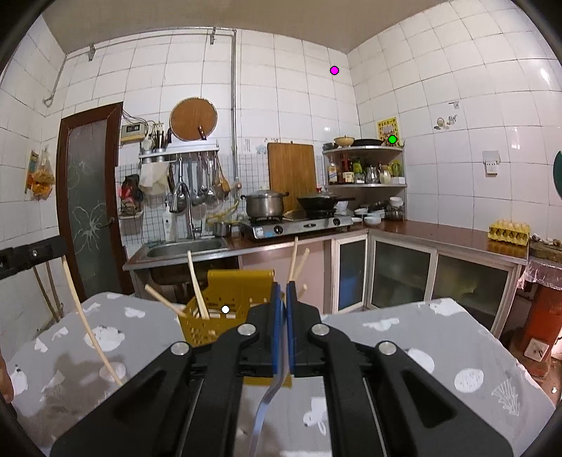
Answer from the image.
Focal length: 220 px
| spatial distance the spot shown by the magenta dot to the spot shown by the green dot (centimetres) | 104 |
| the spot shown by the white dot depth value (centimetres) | 33 |
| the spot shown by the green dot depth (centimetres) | 172 |
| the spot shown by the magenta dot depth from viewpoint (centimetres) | 187 |
